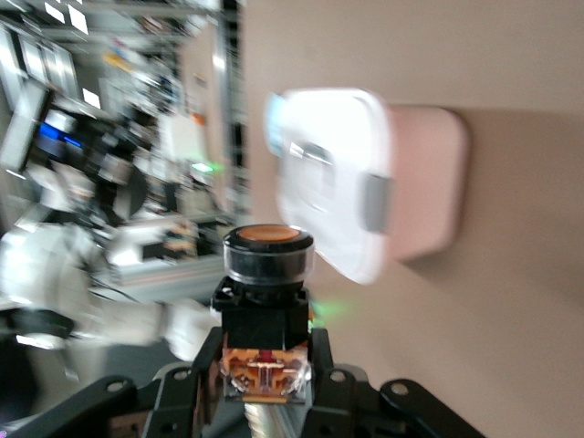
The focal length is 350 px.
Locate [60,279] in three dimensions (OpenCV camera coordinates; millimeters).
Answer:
(-470, 119, 705)

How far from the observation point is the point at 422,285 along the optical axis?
546 millimetres

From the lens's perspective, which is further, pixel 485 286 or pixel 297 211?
pixel 297 211

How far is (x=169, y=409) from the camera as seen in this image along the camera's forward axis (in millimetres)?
98

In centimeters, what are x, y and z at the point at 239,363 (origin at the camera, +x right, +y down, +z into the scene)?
(-2.0, 5.3, 13.0)

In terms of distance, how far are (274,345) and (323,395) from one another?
0.03 meters

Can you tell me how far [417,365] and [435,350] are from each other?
6.5cm

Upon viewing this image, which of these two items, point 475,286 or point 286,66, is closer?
point 475,286

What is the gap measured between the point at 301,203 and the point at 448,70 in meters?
0.28

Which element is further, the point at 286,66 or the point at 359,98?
the point at 286,66

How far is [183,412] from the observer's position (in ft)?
0.31

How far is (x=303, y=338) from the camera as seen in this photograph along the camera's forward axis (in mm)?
130

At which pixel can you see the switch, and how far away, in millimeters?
(266, 302), 128 millimeters

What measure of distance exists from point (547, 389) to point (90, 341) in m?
0.86

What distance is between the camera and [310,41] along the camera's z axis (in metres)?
0.82

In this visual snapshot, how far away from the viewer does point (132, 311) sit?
884 millimetres

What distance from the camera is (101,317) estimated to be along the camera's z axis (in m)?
0.80

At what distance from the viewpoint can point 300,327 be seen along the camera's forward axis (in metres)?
0.13
